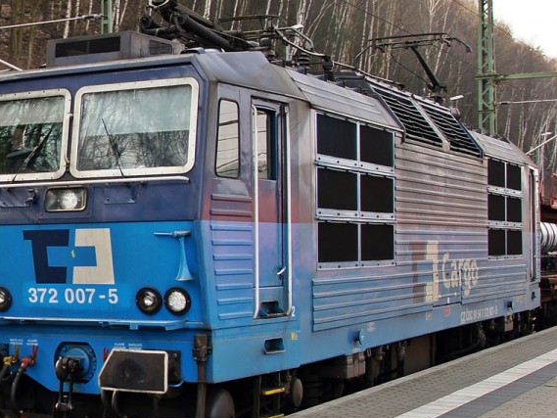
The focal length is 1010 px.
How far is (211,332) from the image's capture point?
7.77m

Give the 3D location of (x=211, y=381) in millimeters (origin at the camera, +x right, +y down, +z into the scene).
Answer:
(-510, 1310, 7758)

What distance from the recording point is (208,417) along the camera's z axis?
8142mm

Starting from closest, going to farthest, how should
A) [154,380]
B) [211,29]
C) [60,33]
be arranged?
1. [154,380]
2. [211,29]
3. [60,33]

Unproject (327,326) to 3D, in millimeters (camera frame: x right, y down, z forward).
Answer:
(458, 1107, 9668)

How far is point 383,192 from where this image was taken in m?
11.1

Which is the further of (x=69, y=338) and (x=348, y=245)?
(x=348, y=245)

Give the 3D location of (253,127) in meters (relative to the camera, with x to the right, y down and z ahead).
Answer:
(-0.21, -0.68, 8.39)

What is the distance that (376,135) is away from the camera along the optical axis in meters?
11.0

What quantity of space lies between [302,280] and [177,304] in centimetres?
170

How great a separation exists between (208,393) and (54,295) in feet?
4.96

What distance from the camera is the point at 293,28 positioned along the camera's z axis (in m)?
11.1

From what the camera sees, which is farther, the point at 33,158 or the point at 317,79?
the point at 317,79

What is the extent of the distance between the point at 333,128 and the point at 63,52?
2709 millimetres

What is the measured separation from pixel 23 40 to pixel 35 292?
26402mm

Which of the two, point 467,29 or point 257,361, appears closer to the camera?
point 257,361

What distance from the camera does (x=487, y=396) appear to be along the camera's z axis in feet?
34.8

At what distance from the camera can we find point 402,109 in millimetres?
12513

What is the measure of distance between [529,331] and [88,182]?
1350 centimetres

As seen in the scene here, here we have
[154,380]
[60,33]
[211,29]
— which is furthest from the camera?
[60,33]

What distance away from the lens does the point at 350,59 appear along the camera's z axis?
158 feet

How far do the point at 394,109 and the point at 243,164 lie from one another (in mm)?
4405

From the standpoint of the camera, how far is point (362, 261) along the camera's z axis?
1055cm
